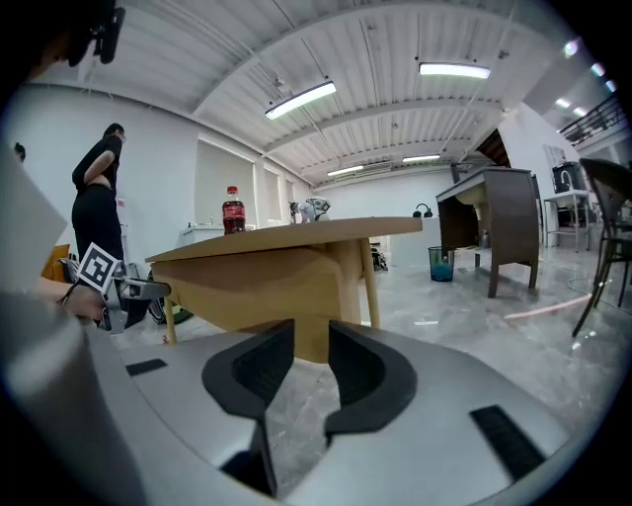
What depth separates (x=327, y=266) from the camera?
0.090 meters

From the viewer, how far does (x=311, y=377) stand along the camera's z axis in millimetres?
408

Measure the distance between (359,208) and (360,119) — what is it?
337.3cm

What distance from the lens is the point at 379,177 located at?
4.968 metres

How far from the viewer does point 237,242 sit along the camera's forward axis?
10.6 centimetres

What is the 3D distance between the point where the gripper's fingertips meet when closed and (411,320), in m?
0.788

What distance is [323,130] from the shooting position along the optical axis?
2.717 meters

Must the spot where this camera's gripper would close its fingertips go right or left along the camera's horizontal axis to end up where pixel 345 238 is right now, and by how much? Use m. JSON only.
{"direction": "right", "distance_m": 0.029}

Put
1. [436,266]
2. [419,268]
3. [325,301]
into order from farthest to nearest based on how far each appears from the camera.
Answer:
1. [419,268]
2. [436,266]
3. [325,301]

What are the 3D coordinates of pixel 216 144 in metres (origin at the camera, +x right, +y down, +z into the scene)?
(-1.962, -2.115, 2.345)

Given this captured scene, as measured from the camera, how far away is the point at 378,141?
3496mm

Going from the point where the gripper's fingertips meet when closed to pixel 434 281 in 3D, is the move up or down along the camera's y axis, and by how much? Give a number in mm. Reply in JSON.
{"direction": "down", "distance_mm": 223}

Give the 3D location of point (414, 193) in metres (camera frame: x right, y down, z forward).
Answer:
(3.614, -2.004, 4.583)

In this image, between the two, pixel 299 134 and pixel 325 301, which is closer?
pixel 325 301

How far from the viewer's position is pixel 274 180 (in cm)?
422.3

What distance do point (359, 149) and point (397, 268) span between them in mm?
3991

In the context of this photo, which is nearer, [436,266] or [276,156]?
[436,266]

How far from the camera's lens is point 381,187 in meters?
5.029

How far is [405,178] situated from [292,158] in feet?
13.183

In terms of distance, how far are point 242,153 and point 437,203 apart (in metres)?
3.812

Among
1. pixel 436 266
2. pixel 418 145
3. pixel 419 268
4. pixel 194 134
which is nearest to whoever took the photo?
pixel 436 266

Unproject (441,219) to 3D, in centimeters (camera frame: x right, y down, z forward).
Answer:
(127.2, -28.9, 119.7)

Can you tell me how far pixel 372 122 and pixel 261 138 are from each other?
8.734 feet

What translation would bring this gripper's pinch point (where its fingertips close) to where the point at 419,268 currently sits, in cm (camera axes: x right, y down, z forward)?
(125.6, 17.6, 143.7)

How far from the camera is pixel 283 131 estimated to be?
2898 millimetres

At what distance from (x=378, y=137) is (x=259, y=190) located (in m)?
3.494
